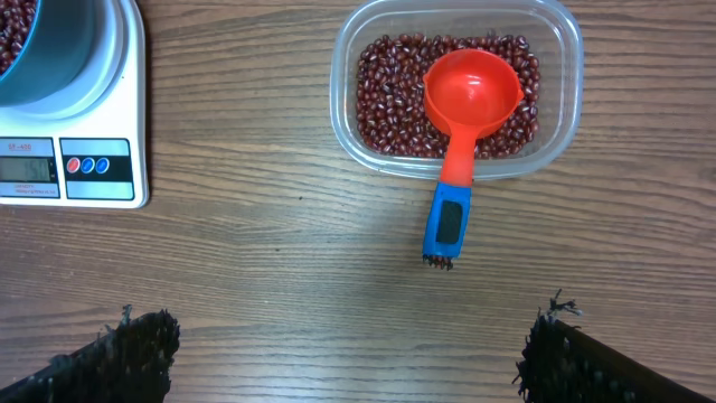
Question: How long would the blue handle at [441, 242] be if I held it up to a ruler?
[1] 0.8 centimeters
[2] 2.5 centimeters
[3] 1.4 centimeters
[4] 4.3 centimeters
Answer: 4

Question: Measured side to side, is the blue handle at [441, 242] larger than 1 centimeter?
[1] No
[2] Yes
Answer: 2

Question: Could you check which is nearer to the camera, the blue handle at [441, 242] or the orange-red scoop at [473, 93]?
[1] the blue handle
[2] the orange-red scoop
Answer: 1

Question: What is the distance between the camera and the scale at [73, 146]?
[1] 46.0 centimeters
[2] 31.9 centimeters
[3] 22.2 centimeters
Answer: 2

